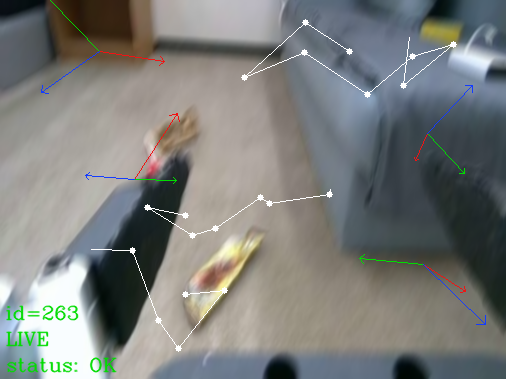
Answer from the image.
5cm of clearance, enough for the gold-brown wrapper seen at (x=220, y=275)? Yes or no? no
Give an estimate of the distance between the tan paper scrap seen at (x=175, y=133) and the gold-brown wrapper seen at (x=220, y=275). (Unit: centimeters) around 50.2cm
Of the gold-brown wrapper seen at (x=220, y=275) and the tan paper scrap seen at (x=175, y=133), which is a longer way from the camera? the tan paper scrap
